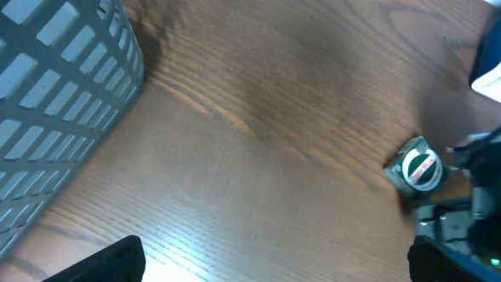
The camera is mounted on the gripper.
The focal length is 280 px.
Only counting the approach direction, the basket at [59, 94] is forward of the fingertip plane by 10.9 centimeters.
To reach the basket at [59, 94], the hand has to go left.
